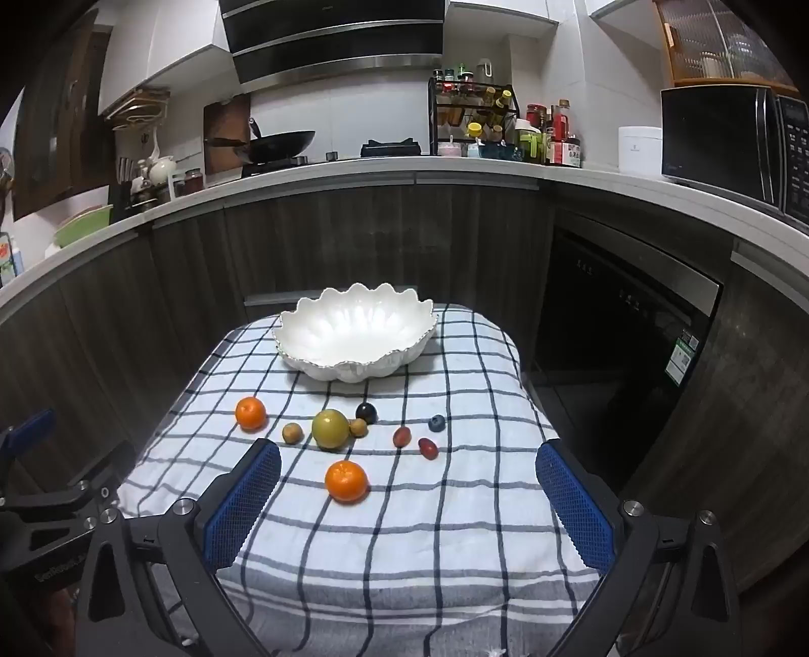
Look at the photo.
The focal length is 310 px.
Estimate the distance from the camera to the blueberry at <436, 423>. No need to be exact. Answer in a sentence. From the viewpoint of this photo, the blueberry at <436, 423> is 378 mm away.
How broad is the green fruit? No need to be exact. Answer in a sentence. Width-wise, the green fruit comes in at 46 mm.
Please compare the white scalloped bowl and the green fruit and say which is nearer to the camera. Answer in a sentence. In the depth comparison of the white scalloped bowl and the green fruit, the closer one is the green fruit.
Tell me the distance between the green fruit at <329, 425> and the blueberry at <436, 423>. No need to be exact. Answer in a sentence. distance from the green fruit at <329, 425> to the blueberry at <436, 423> is roughly 130 mm
